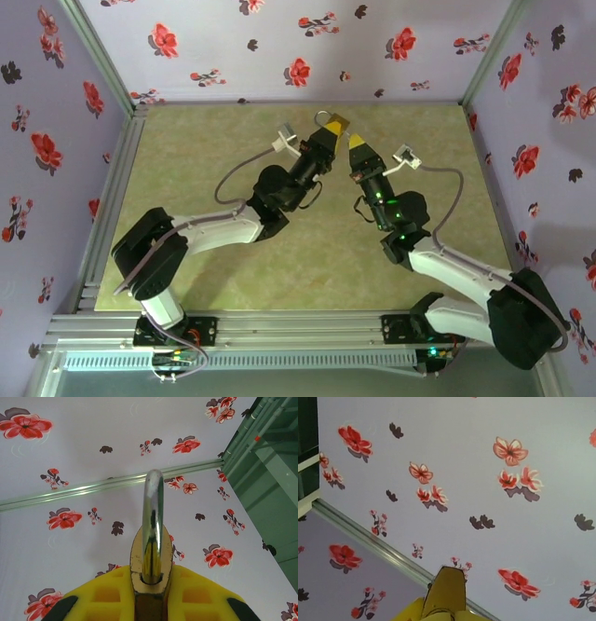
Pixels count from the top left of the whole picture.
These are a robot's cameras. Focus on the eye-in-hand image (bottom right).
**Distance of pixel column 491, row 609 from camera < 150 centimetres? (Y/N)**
Y.

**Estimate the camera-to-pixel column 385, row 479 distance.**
About 79.7 centimetres.

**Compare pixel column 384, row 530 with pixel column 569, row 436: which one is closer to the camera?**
Pixel column 569, row 436.

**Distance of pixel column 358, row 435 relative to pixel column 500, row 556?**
About 48.7 centimetres.

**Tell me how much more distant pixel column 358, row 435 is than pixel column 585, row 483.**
About 23.3 centimetres.

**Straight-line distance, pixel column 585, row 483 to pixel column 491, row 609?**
About 50.4 centimetres.

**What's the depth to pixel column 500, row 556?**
About 73.3 centimetres.

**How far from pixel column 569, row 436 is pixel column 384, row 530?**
About 62.6 centimetres.

